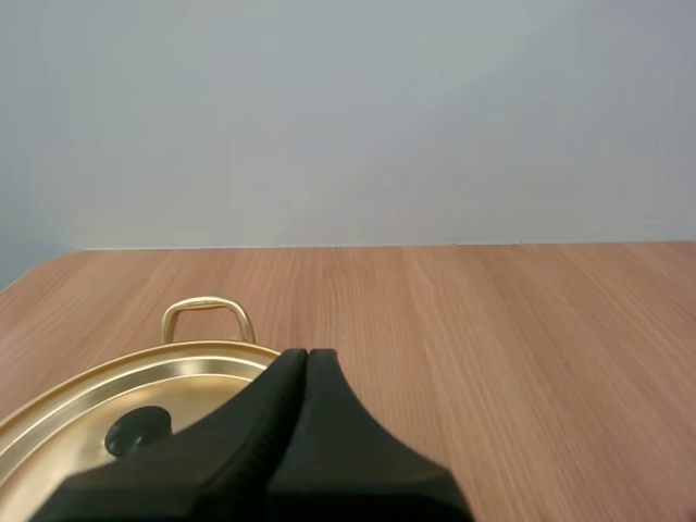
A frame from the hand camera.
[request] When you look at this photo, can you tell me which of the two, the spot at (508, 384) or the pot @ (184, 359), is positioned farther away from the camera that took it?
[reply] the spot at (508, 384)
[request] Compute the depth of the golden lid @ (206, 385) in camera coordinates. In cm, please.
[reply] about 22.5 centimetres
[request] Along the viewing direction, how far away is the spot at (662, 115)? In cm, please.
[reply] about 43.2 centimetres
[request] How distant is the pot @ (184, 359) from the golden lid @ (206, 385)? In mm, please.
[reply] about 20 millimetres
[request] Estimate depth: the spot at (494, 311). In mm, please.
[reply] about 385 millimetres
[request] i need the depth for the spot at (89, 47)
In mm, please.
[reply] about 393 millimetres
